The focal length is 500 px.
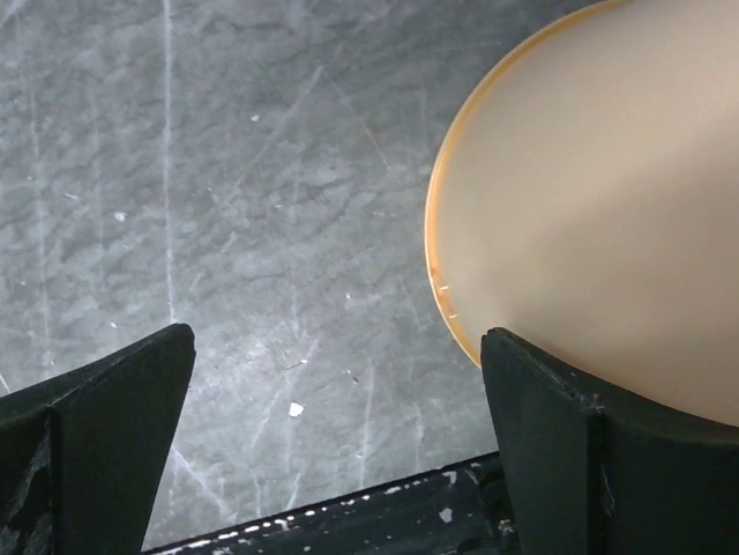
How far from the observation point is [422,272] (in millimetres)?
305

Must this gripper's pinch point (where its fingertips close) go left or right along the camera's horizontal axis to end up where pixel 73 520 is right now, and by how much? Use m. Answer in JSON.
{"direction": "left", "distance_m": 0.042}

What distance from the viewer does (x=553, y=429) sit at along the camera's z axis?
0.097 m

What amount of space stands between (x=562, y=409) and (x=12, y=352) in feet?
1.113

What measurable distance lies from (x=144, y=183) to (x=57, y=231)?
6.2 centimetres

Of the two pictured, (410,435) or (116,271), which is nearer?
(116,271)

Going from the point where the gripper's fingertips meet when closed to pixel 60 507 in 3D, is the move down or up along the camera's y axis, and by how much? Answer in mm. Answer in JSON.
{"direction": "down", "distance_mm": 20}

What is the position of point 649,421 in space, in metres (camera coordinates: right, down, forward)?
(0.043, 0.022, 0.078)

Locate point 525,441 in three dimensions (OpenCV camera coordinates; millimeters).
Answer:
(35, 36, 113)

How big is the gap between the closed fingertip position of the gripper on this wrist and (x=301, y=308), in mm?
163

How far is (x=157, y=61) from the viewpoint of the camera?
26.8 centimetres

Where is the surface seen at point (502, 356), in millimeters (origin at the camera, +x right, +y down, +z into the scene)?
(34, 20, 129)

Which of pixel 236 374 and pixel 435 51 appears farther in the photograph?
pixel 236 374

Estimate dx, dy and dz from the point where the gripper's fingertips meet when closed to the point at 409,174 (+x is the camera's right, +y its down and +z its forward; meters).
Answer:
(0.032, -0.078, 0.141)

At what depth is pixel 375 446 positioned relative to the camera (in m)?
0.337

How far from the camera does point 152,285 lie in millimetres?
300

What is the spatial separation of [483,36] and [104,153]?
0.221 meters

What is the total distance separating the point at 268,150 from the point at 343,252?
73 mm

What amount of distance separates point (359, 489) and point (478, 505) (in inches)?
3.30

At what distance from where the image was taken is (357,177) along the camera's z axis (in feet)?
0.949

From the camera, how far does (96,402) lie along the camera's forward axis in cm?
9.4

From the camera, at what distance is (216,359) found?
31.5cm

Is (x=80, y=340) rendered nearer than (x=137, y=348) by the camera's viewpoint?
No

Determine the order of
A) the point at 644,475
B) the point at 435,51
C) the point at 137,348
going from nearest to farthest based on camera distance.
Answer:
the point at 644,475
the point at 137,348
the point at 435,51

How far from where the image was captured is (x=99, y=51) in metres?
0.265

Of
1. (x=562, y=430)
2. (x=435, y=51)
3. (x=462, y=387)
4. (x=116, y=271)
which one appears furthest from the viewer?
(x=462, y=387)

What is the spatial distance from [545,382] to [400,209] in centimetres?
20.5
